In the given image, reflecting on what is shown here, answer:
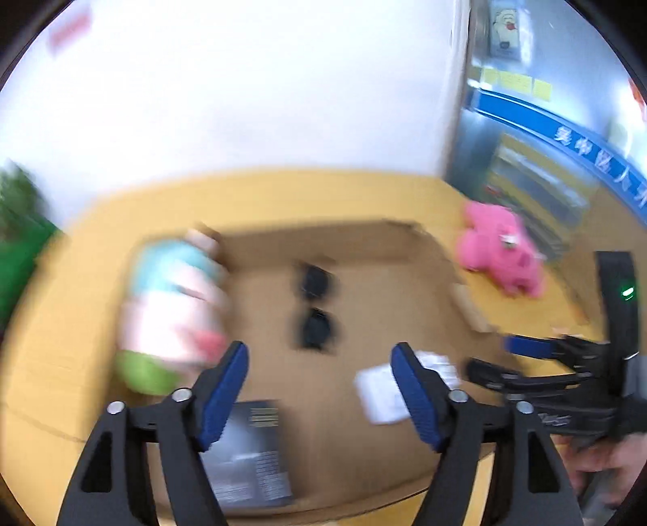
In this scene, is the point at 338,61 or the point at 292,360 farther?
the point at 338,61

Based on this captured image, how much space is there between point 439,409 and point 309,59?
90.6 centimetres

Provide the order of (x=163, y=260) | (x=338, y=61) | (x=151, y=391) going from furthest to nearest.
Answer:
(x=338, y=61) > (x=163, y=260) > (x=151, y=391)

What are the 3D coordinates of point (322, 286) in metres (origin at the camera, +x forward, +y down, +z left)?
(0.378, 0.020, -0.002)

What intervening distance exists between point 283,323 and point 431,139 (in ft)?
3.310

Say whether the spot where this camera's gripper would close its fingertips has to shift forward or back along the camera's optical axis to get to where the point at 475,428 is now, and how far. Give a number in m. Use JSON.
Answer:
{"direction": "back", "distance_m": 0.076}

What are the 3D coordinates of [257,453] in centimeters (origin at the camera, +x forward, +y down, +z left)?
(16.8, 15.3, 5.4)

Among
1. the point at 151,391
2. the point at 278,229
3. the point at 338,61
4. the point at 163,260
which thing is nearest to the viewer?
the point at 151,391

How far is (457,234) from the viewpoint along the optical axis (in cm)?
60.4

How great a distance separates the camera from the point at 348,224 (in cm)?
40.8

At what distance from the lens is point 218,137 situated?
700 millimetres

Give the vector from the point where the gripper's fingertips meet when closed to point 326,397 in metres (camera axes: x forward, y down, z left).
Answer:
(0.132, 0.107, -0.007)

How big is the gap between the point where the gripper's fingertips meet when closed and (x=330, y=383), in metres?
0.174

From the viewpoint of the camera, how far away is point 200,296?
25.3cm

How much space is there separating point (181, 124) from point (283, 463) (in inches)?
35.56

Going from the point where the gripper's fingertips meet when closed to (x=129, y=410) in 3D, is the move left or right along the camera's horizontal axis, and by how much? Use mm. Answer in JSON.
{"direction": "left", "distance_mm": 69}

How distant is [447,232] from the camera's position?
1.980ft

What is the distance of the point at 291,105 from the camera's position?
27.23 inches

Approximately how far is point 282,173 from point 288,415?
0.726 meters

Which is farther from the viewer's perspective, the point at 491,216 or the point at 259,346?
the point at 491,216

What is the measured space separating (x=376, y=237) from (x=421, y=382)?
0.376 metres

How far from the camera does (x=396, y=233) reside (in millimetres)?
441

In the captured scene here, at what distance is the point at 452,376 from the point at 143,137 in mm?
1028

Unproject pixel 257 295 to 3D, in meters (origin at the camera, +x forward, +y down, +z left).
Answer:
(0.365, 0.033, 0.094)

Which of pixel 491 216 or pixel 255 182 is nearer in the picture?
pixel 491 216

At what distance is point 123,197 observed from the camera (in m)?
0.618

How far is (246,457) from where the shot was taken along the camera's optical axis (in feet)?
0.535
